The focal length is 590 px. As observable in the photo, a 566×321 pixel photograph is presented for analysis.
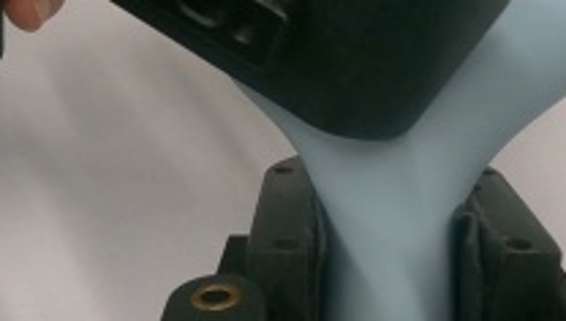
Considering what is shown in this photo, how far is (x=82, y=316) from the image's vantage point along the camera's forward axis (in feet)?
0.600

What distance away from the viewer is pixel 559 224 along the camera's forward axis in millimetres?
176

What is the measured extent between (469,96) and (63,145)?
0.175 metres

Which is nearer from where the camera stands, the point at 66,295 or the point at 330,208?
the point at 330,208

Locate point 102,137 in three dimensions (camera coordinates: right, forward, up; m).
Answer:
(-0.064, 0.218, 0.008)

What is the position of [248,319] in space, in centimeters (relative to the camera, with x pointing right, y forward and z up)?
(-0.4, 6.7, -1.8)

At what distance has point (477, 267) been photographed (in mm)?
79

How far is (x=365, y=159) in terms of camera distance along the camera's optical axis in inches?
3.15

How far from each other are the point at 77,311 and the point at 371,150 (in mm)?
137

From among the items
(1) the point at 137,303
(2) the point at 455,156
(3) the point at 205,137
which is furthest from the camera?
(3) the point at 205,137

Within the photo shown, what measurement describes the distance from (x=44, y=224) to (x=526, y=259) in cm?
17.0

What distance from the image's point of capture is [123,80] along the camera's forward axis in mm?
231

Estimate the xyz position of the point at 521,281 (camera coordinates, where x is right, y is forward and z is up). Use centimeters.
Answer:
(3.0, 7.3, -1.5)

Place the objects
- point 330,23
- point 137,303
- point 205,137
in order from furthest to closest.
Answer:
point 205,137 → point 137,303 → point 330,23

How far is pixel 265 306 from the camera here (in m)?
0.070

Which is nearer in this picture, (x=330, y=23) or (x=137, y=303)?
(x=330, y=23)

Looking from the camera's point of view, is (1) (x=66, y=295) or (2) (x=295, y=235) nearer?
(2) (x=295, y=235)

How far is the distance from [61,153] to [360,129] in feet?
0.564

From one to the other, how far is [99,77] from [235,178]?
0.240 ft

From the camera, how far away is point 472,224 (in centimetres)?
8.3

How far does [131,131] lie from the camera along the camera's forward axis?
21.8 centimetres

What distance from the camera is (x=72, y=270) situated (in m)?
0.192
